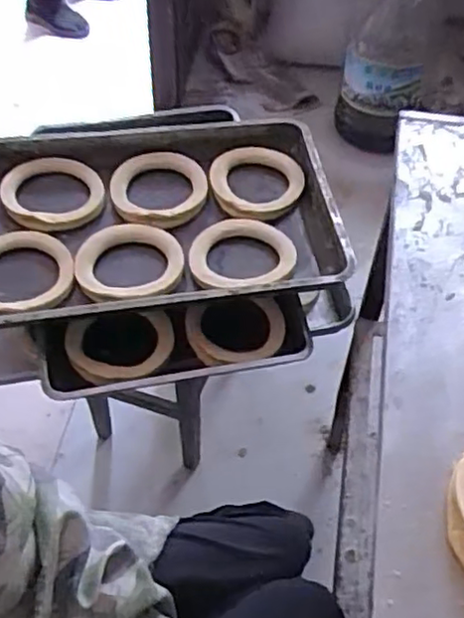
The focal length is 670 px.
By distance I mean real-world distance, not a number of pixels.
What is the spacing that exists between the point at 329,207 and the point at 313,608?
0.617 metres

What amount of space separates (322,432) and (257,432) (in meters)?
0.146

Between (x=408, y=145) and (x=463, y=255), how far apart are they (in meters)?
0.191

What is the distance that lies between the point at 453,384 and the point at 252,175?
0.690 metres

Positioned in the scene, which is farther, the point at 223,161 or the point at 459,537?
the point at 223,161

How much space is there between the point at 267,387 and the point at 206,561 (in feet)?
2.750

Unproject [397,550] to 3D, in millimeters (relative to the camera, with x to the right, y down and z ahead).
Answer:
(129, 188, 504)

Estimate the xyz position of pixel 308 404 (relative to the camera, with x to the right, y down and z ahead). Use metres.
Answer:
(0.177, 0.222, 1.527)

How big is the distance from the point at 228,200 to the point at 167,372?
34.1cm

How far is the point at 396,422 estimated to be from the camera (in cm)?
58.1

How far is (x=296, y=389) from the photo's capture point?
1.547 metres

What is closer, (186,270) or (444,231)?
(444,231)

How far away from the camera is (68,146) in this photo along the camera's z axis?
4.035 ft

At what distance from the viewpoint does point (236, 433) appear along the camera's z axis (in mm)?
1490

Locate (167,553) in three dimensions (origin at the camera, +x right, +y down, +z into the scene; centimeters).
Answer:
(-7.0, 26.6, 70.5)

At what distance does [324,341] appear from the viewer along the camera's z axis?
1.527 meters

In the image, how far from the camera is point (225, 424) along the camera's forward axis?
58.91 inches

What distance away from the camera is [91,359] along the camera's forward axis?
983 mm

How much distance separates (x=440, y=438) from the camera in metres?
0.569

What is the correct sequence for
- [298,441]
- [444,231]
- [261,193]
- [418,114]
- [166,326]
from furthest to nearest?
[298,441] → [261,193] → [166,326] → [418,114] → [444,231]

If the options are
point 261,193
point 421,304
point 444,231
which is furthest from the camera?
point 261,193

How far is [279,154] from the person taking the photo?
121.4 cm

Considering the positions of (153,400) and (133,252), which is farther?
(153,400)
